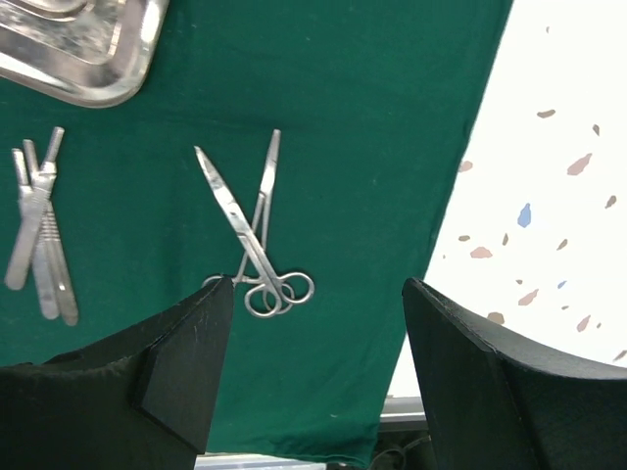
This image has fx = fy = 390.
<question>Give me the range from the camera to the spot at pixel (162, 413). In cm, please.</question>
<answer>About 8.3 centimeters</answer>
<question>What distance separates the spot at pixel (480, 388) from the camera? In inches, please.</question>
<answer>About 3.1 inches</answer>
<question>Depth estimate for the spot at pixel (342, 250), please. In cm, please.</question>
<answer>About 29.0 centimeters</answer>
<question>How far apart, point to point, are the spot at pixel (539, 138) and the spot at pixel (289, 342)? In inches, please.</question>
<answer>About 9.7 inches</answer>
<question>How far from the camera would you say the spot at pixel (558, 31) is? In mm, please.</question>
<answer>About 247 millimeters</answer>
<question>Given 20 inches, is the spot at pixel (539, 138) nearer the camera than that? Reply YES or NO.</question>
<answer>YES</answer>
